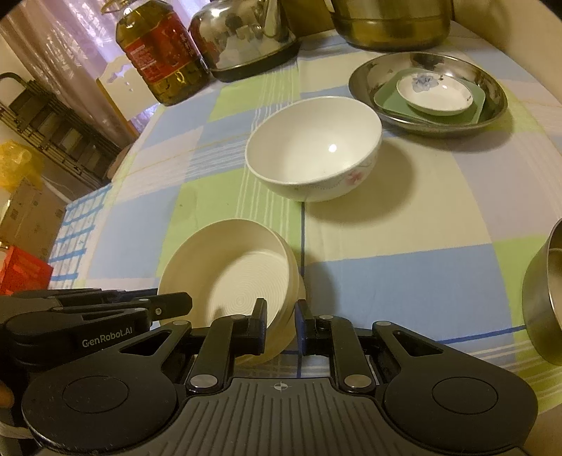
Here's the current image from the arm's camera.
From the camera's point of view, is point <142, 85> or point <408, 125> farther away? point <142, 85>
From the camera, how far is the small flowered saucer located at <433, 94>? approx. 27.0 centimetres
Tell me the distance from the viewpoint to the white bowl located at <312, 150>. approx. 26.0 centimetres
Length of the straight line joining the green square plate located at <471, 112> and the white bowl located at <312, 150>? approx. 21.5 centimetres
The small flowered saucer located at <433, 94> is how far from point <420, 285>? approx. 27.1 centimetres
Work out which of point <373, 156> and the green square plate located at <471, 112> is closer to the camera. point <373, 156>
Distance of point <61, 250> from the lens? approx. 105.6 centimetres
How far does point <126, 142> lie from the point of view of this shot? approx. 184.6 centimetres
